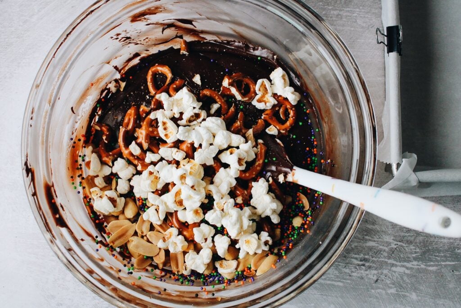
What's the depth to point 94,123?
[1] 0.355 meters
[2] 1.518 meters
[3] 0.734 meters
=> [1] 0.355 meters
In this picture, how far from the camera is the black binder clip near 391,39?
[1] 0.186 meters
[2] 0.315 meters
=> [2] 0.315 meters
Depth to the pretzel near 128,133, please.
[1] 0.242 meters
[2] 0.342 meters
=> [2] 0.342 meters
